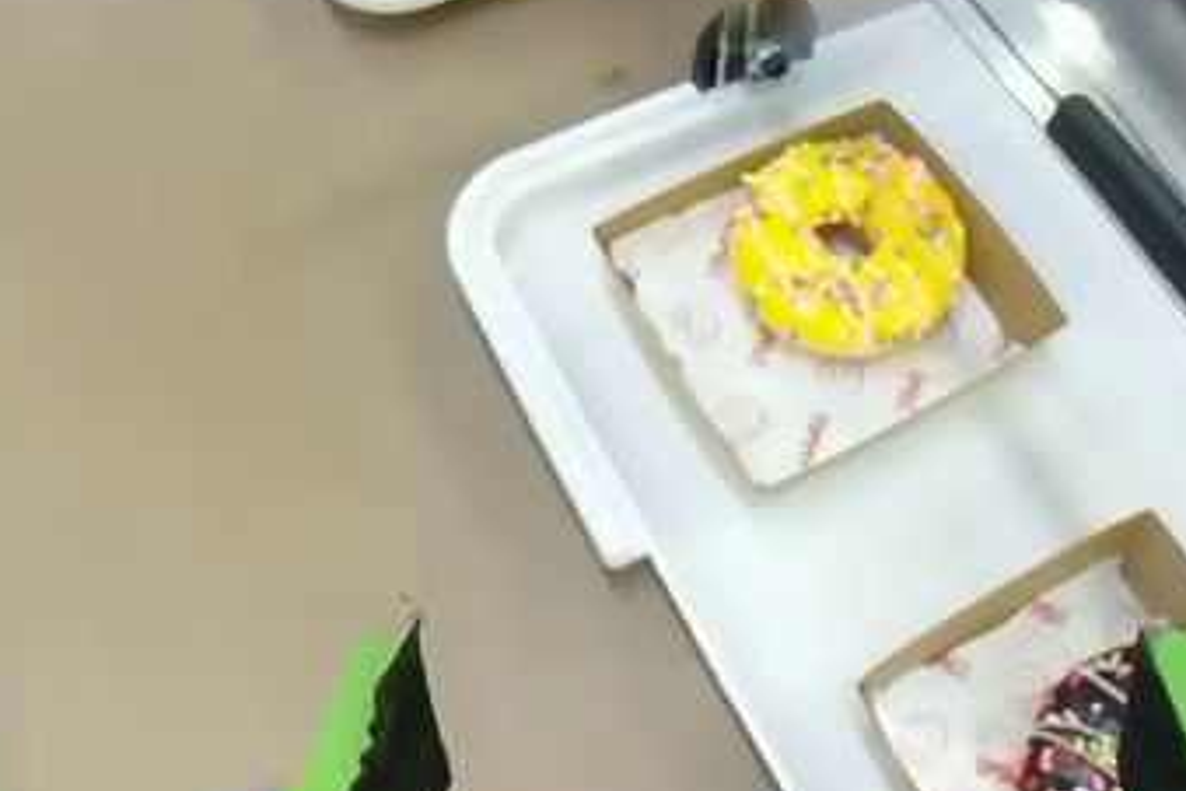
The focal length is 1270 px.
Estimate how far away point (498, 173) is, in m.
0.51
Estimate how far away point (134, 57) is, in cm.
57.1
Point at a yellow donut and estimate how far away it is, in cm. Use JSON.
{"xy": [848, 246], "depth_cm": 51.0}
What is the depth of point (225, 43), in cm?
57.8
